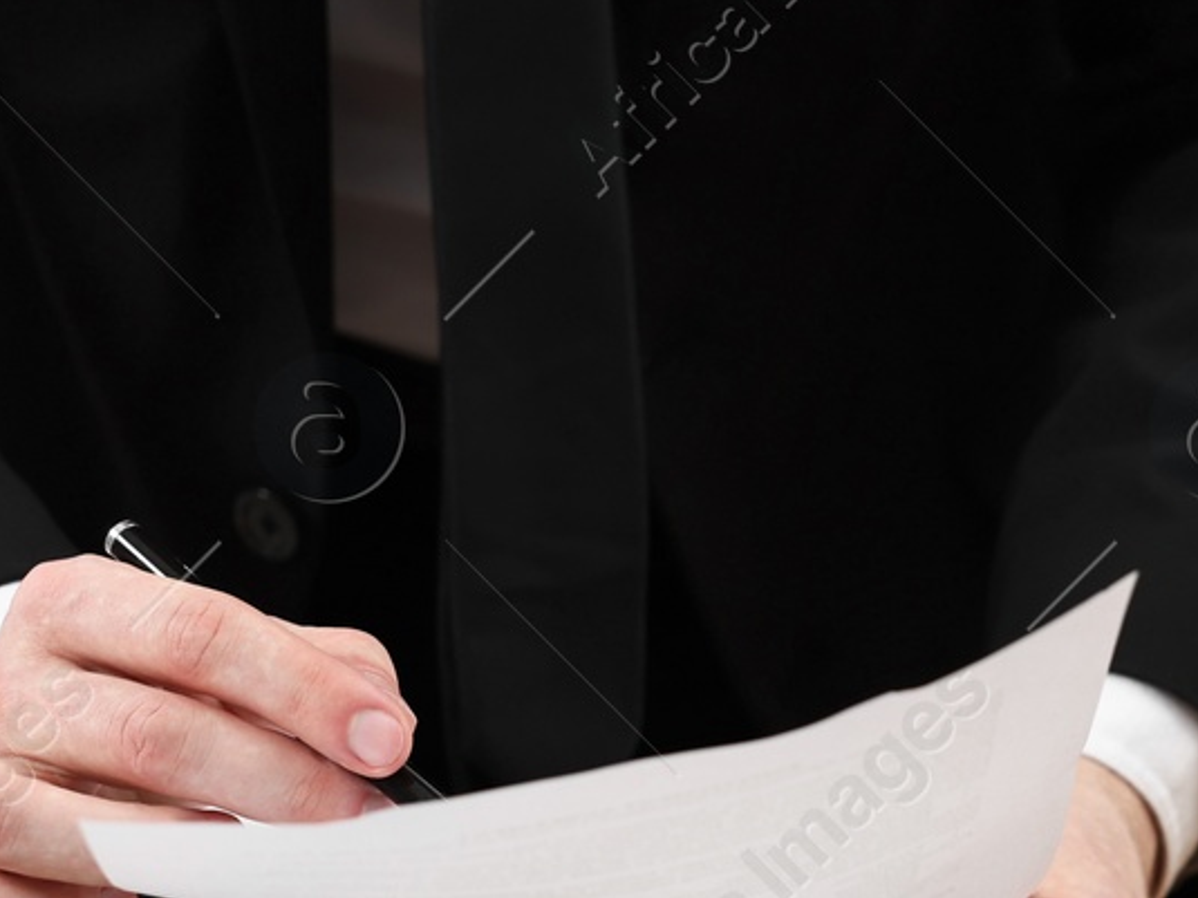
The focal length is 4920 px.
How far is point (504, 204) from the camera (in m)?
1.378
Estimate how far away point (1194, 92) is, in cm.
156.4
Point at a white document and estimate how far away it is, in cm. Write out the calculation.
Pixel: (699, 845)
Edge pixels: (113, 881), (1073, 787)
Span in the image = √((1073 - 113)² + (881 - 787)²) = 965 px
Real span ≈ 20.9 cm
Distance = focal length · real span / span in the image = 4920 · 20.9 / 965 = 106.6 cm
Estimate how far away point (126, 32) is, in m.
1.463
